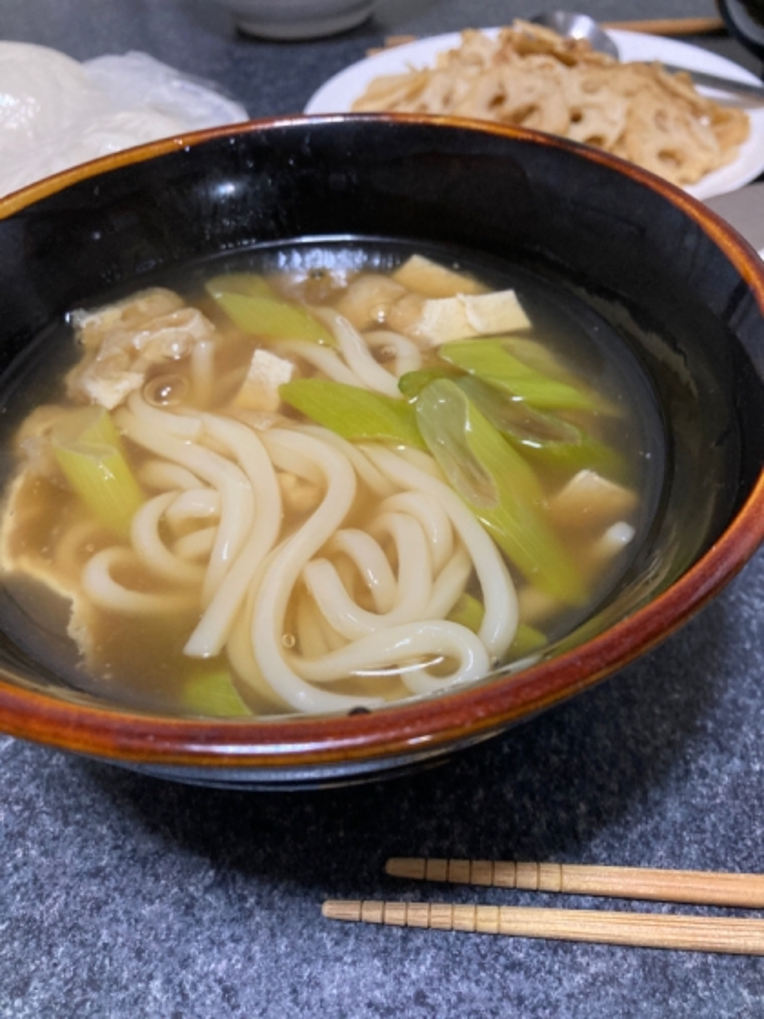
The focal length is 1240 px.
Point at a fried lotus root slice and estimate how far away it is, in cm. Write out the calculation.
Position in the image: (670, 141)
Endpoints: (630, 113), (715, 168)
Apparent size = sqrt((715 - 630)**2 + (168 - 113)**2) = 101 px
True size ~ 4.3 cm
Distance from the camera = focal length * true size / apparent size = 1240 * 4.3 / 101 = 52.8 cm
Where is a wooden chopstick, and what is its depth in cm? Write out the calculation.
Position in the image: (670, 26)
Endpoints: (603, 26), (724, 26)
Apparent size = 724 - 603 = 121 px
True size ~ 6.6 cm
Distance from the camera = focal length * true size / apparent size = 1240 * 6.6 / 121 = 67.6 cm
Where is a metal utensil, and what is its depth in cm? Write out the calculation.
Position in the image: (577, 30)
Endpoints: (537, 15), (617, 48)
Apparent size = sqrt((617 - 537)**2 + (48 - 15)**2) = 87 px
True size ~ 4.4 cm
Distance from the camera = focal length * true size / apparent size = 1240 * 4.4 / 87 = 62.7 cm
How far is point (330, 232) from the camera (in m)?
0.46
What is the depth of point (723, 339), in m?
0.36
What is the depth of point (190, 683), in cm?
35.1
